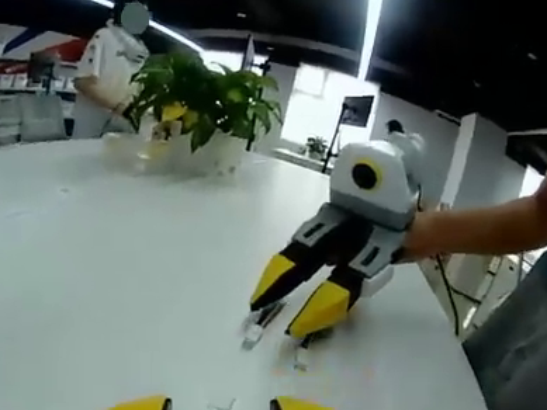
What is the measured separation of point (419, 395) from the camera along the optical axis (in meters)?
0.181

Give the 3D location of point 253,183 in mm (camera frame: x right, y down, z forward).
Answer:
(-52, -59, 800)

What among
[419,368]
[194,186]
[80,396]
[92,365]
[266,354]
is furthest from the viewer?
[194,186]

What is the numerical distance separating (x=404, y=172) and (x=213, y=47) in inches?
247.26

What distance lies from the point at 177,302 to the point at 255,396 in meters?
0.103

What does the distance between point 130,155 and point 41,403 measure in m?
0.656

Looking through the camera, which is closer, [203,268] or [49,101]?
[203,268]

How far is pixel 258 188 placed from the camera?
73.9 centimetres

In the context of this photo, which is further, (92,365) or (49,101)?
(49,101)

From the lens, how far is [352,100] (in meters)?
2.982

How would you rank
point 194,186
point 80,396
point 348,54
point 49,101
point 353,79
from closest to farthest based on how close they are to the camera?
point 80,396, point 194,186, point 49,101, point 348,54, point 353,79

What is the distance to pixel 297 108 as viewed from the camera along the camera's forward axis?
5375mm

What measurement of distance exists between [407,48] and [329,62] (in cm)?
177.7

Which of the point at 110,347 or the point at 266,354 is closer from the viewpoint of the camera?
the point at 110,347

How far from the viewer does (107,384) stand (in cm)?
12.0

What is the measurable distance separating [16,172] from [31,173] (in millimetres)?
44

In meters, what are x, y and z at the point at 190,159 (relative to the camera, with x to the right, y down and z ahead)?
(-0.193, -0.113, 0.681)

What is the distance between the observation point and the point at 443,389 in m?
0.192

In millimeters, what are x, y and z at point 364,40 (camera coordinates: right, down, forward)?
(1319, -2309, 3486)

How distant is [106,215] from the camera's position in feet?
1.114

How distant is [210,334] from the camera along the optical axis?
19.1 cm

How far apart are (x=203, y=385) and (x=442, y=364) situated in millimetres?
237

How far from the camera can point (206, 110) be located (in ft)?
2.062
